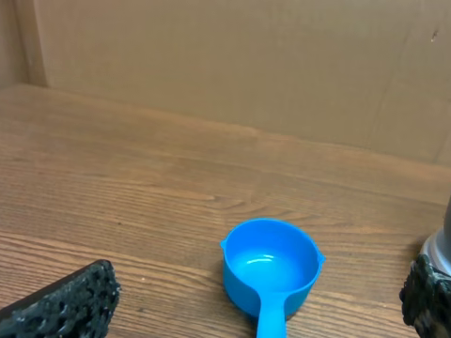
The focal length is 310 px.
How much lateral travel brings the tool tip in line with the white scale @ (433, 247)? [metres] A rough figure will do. right: 0.18 metres
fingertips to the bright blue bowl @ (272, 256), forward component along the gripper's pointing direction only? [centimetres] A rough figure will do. 18 centimetres
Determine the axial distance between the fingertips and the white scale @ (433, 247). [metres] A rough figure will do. 0.19 metres
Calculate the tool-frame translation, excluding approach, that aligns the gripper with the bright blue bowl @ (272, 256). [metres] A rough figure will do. right: 0.01 metres / down: 0.15 metres
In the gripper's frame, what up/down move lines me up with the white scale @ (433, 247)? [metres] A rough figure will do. down: 0.15 metres
